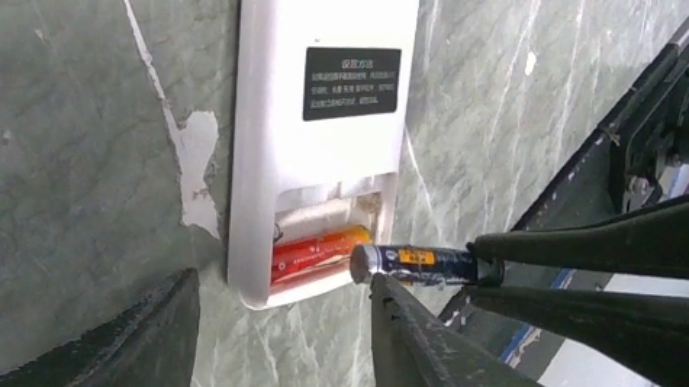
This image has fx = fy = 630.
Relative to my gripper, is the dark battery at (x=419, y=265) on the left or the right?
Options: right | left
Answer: right
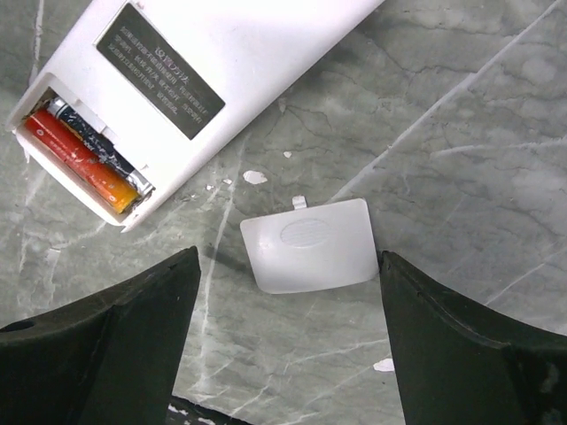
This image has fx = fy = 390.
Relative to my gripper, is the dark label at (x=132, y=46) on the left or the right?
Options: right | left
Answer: left
